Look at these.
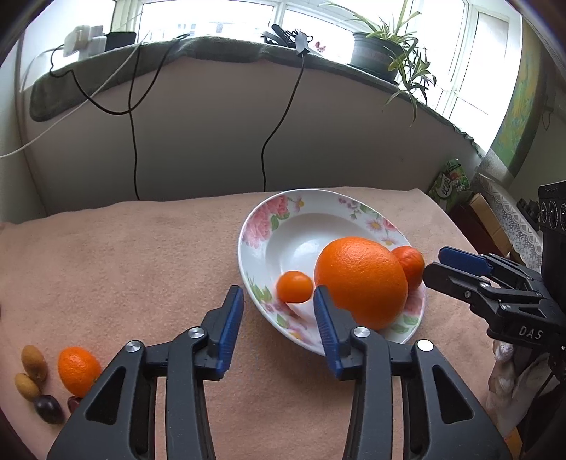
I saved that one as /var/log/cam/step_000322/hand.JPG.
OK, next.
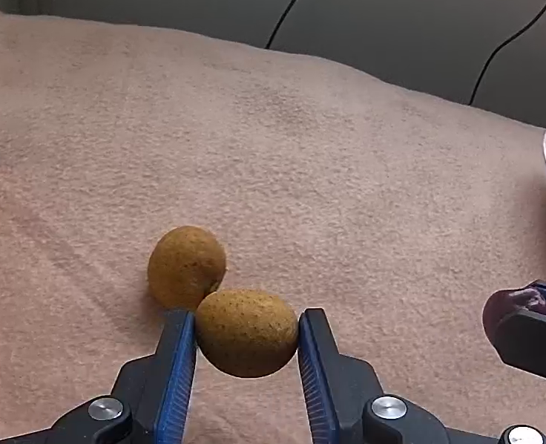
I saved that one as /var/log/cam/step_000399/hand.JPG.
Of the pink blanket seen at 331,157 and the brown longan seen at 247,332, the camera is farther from the pink blanket.
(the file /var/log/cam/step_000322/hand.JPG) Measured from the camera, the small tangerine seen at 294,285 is 14.4 centimetres away.
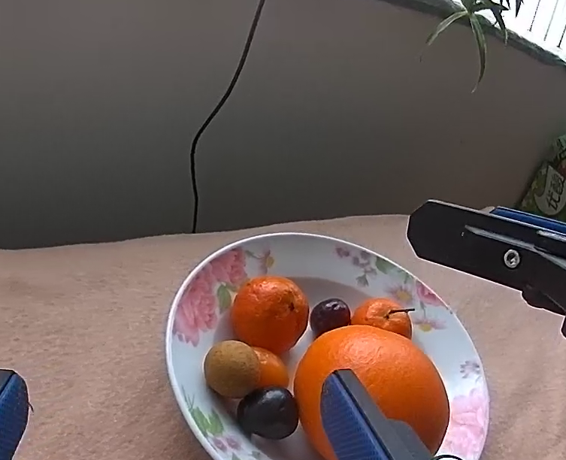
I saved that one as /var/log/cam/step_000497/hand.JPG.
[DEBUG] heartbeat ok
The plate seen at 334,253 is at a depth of 29.3 centimetres.
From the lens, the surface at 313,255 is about 28.8 centimetres away.
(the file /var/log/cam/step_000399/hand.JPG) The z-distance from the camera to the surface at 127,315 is 15.1 centimetres.
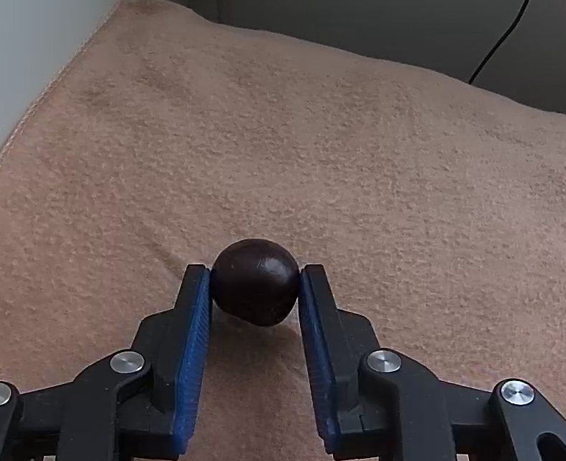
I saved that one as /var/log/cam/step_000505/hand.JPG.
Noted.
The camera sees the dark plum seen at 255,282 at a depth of 11.7 centimetres.
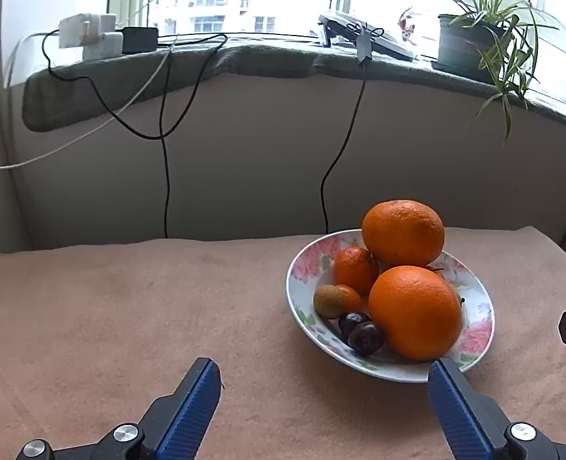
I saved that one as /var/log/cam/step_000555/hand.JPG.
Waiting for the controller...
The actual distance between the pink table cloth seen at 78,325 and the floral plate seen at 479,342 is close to 33.3 centimetres.
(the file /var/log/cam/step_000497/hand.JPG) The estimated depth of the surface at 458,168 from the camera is 66.6 centimetres.
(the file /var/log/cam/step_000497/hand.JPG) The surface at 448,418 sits 18.3 centimetres from the camera.
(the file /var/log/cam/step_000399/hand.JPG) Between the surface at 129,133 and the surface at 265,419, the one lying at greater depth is the surface at 129,133.
